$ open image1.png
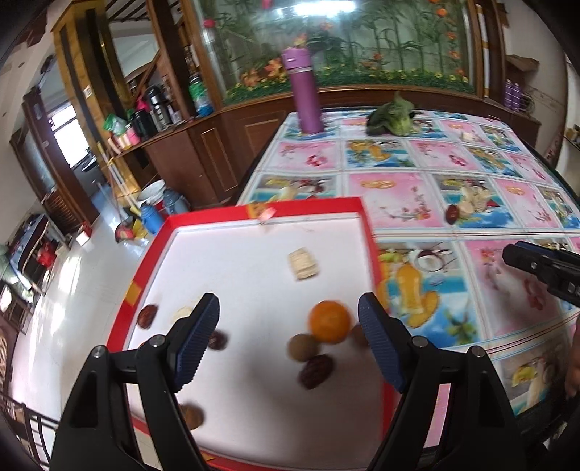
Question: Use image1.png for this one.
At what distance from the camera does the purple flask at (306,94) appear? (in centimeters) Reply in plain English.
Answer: About 43.6 centimeters.

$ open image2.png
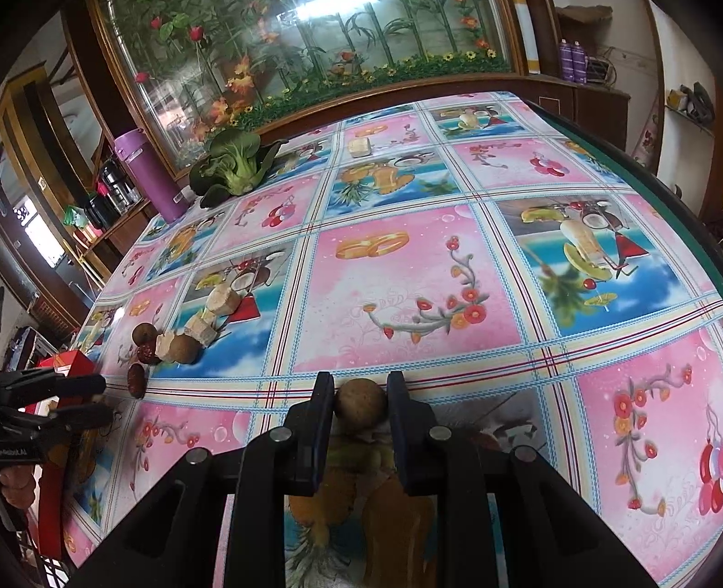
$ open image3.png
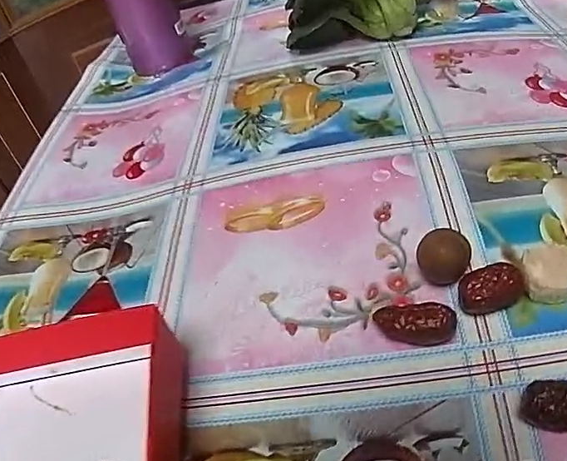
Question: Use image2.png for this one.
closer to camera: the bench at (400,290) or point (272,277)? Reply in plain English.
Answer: I'd say the bench at (400,290).

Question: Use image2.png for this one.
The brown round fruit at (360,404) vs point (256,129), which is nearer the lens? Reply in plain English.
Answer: That would be the brown round fruit at (360,404).

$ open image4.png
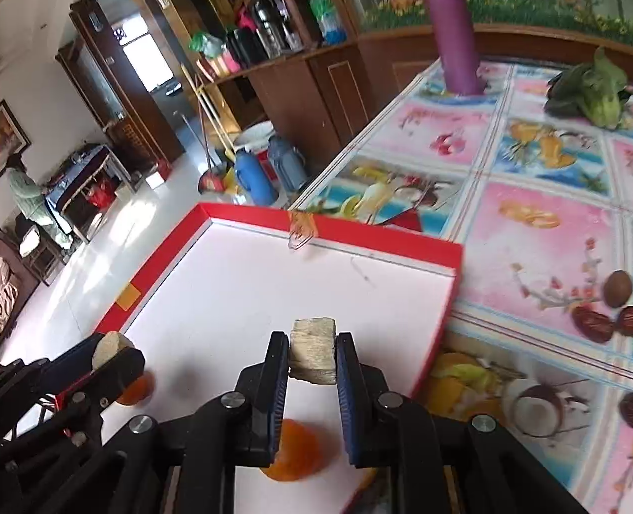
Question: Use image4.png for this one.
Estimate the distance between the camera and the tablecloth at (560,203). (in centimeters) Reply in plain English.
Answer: Roughly 19.5 centimeters.

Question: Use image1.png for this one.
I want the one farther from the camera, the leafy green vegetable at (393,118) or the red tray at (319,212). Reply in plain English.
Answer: The leafy green vegetable is further.

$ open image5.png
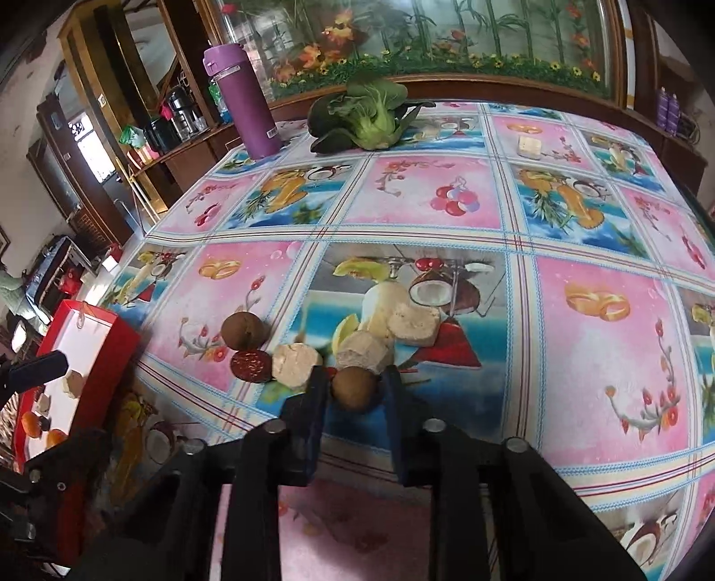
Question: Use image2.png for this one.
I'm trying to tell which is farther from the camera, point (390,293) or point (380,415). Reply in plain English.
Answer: Point (390,293).

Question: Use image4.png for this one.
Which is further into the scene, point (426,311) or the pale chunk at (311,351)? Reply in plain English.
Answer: Point (426,311) is farther.

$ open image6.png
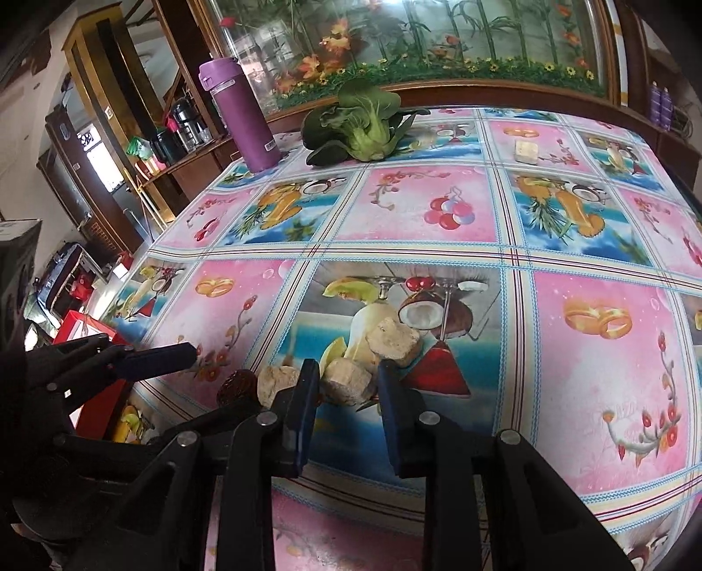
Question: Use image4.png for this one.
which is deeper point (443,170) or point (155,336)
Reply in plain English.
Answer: Probably point (443,170).

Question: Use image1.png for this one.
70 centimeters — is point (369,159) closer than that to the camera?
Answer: yes

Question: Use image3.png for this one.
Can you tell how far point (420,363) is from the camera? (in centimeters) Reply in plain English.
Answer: 18.7 centimeters, roughly.

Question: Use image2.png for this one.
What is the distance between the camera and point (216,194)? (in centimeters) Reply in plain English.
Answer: Close to 38.4 centimeters.

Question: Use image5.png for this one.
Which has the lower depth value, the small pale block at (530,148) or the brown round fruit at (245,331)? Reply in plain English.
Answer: That's the brown round fruit.

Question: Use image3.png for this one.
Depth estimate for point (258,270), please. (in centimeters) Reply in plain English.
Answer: Close to 24.5 centimeters.

